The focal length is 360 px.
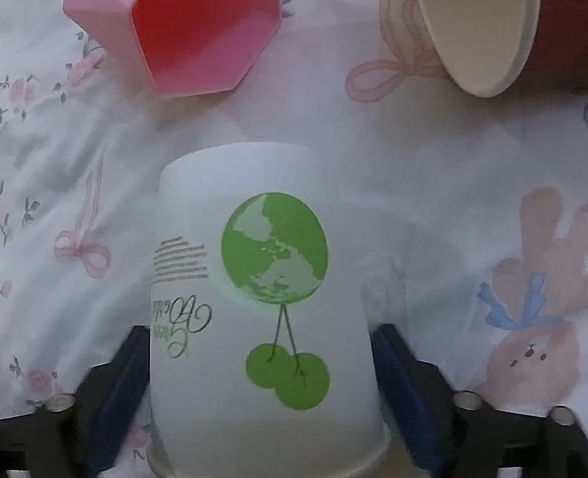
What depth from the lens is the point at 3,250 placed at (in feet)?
0.601

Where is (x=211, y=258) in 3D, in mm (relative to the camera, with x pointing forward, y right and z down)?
(82, -19, 5)

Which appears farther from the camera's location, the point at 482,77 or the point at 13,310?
the point at 13,310

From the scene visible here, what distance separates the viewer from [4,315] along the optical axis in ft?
0.564

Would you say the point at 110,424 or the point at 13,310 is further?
the point at 13,310

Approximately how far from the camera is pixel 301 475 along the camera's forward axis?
7.1 centimetres

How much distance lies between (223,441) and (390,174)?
9.3 centimetres

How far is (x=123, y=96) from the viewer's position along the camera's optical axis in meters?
0.149

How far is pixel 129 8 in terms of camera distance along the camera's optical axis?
0.077 meters

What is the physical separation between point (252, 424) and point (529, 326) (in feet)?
0.301

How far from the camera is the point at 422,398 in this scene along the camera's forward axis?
0.077m

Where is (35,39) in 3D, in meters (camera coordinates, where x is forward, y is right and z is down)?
(0.176, -0.181, -0.145)

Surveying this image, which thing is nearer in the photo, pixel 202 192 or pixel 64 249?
pixel 202 192

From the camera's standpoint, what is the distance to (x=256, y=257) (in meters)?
0.082

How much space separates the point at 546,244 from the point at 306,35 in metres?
0.115

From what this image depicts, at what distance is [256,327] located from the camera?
0.078 metres

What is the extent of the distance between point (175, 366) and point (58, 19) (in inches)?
9.52
